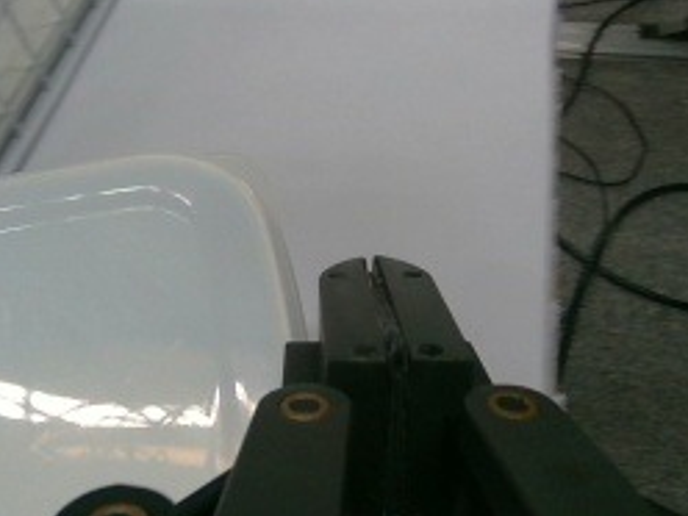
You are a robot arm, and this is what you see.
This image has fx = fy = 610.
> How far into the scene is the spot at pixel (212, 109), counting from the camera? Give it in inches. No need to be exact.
About 9 in
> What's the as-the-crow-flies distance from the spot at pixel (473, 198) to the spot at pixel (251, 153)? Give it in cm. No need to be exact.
About 8 cm
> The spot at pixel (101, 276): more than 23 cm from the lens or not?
No
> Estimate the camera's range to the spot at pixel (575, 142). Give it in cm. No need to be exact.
About 103 cm
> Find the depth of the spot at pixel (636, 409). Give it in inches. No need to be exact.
About 31 in
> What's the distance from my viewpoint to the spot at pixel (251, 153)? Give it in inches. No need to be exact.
About 8 in
